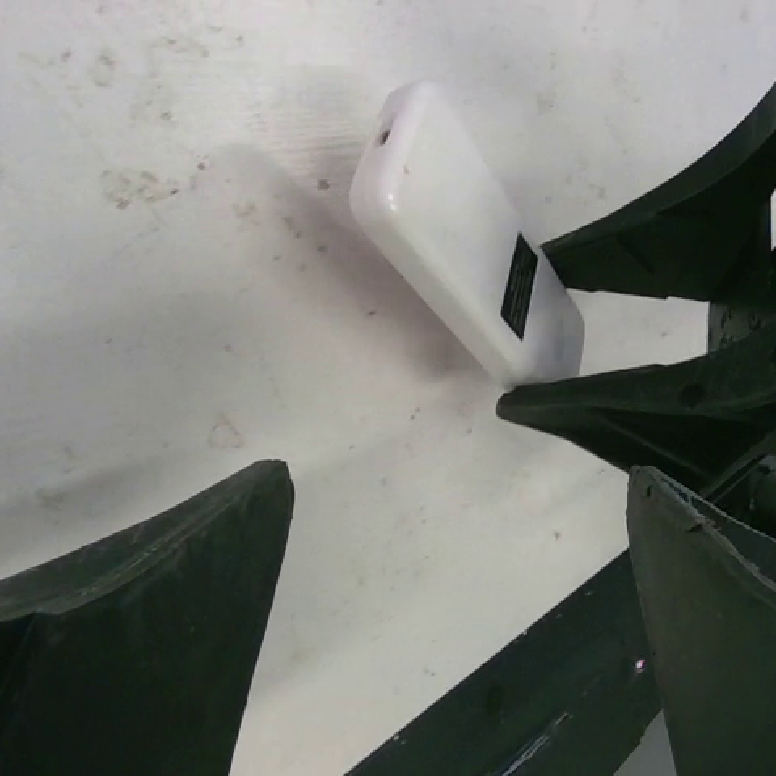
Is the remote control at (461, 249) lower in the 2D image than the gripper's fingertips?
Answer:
no
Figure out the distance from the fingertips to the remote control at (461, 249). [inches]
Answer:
4 inches
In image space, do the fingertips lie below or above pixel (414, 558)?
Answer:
above
